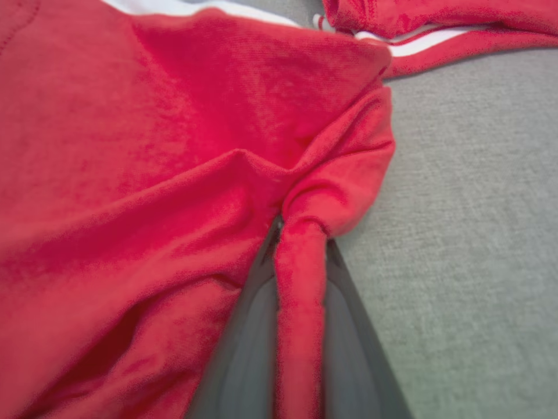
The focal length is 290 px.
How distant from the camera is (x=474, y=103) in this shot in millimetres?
132

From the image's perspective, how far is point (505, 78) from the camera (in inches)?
5.52

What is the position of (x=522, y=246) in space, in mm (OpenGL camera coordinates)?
(86, -13, -92)

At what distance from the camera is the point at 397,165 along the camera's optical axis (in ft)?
0.382

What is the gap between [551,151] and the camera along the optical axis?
0.112 metres

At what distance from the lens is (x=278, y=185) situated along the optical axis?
0.102 metres

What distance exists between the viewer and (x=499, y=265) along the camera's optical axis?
9.1 centimetres

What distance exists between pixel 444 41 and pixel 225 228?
155mm

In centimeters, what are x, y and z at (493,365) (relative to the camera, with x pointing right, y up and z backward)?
(6.3, -4.6, -7.7)

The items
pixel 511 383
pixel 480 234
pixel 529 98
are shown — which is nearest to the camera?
pixel 511 383

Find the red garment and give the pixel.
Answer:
(297, 256)

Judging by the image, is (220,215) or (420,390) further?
(220,215)

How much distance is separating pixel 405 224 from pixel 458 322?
3.6cm

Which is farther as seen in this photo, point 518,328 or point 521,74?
point 521,74

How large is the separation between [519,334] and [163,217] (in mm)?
122

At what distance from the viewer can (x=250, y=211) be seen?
10.7 centimetres

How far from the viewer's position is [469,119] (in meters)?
0.127
